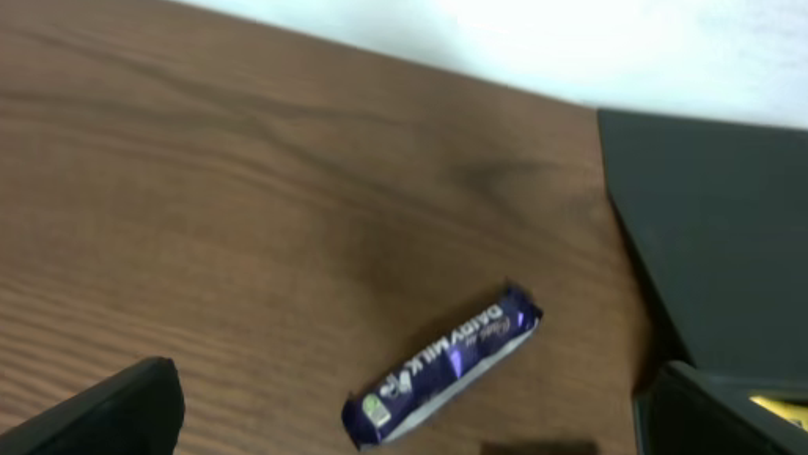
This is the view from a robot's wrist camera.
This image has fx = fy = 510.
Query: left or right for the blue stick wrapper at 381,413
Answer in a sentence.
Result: Horizontally, the blue stick wrapper at 381,413 is offset from the gripper to the left.
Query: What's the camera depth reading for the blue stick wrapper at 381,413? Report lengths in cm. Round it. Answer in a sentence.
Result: The z-distance from the camera to the blue stick wrapper at 381,413 is 30 cm.
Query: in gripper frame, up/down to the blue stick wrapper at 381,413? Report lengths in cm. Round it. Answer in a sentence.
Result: To line the gripper up with the blue stick wrapper at 381,413 in its own frame, it must move 17 cm down.
